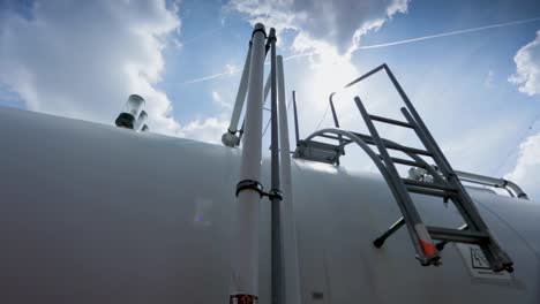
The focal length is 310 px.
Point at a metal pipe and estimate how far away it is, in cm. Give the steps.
Position in the image: (238, 104)
Opposite edges: (229, 145), (250, 42)
Size in pixels = √((250 − 229)² + (145 − 42)²) = 105 px
Physical size ≈ 90.2 cm
Distance from the camera = focal length × physical size / size in pixels = 310 × 90.2 / 105 = 266.3 cm
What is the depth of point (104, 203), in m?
1.590
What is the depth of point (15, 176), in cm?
155.2
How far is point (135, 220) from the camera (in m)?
1.582
